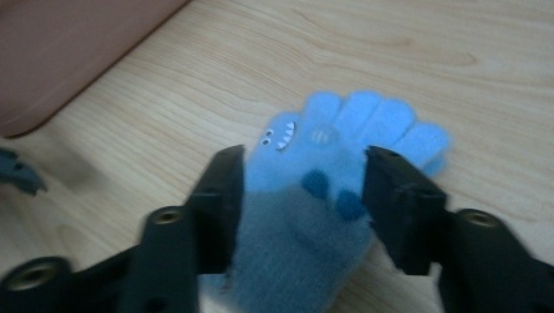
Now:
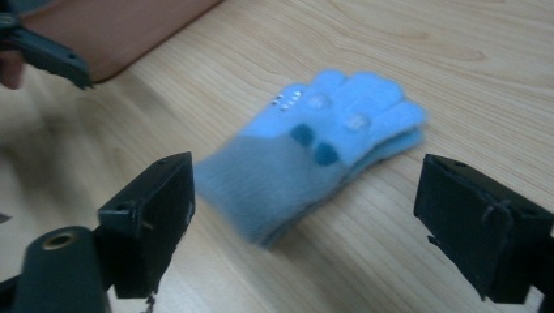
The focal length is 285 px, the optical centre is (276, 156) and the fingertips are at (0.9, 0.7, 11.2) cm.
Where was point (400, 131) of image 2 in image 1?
[429, 159]
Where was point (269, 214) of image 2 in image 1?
[310, 308]
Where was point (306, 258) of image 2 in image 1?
out of view
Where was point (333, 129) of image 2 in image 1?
[350, 169]
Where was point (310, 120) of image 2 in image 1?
[319, 161]
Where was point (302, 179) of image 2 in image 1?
[333, 244]
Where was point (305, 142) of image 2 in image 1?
[322, 194]
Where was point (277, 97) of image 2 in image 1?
[267, 133]
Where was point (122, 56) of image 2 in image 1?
[48, 100]
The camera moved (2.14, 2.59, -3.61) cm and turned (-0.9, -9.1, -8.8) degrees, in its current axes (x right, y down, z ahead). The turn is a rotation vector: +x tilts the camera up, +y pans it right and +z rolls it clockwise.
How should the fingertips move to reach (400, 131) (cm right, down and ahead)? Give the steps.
Match in image 1: (429, 159)
Lens distortion: small
Corrected for the turn = (429, 159) rotated by (0.9, 9.1, 8.8) degrees = (491, 184)
Parallax in x = 491 - 400 = 91 px
Pixels from centre = 491 - 276 = 215 px
Depth = (focal length × move right - pixels from centre × move ahead) / parallax = (285 × 2.14 - 215 × (-3.61)) / 91 = (609.9 - (-776.15)) / 91 = 1386.05 / 91 = 15.2 cm
Right of the camera = (x - centre x) × depth / focal length = (400 - 276) × 15.2 / 285 = 6.6 cm
Down from the camera = (y - centre y) × depth / focal length = (131 - 156) × 15.2 / 285 = -1.3 cm
Offset = (right, down, depth) - fingertips = (6.6, -1.3, 15.2) - (0.9, 0.7, 11.2) = (5.7, -2.0, 4.0) cm
Between the fingers? no
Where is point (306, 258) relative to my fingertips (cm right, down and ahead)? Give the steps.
Match in image 1: out of view, so can't triangulate
Depth ≈ 14.8 cm
Right of the camera = (x - centre x) × depth / focal length = (306 - 276) × 14.8 / 285 = 1.6 cm
Down from the camera = (y - centre y) × depth / focal length = (258 - 156) × 14.8 / 285 = 5.3 cm
Offset = (right, down, depth) - fingertips = (1.6, 5.3, 14.8) - (0.9, 0.7, 11.2) = (0.7, 4.6, 3.6) cm
Between the fingers? no
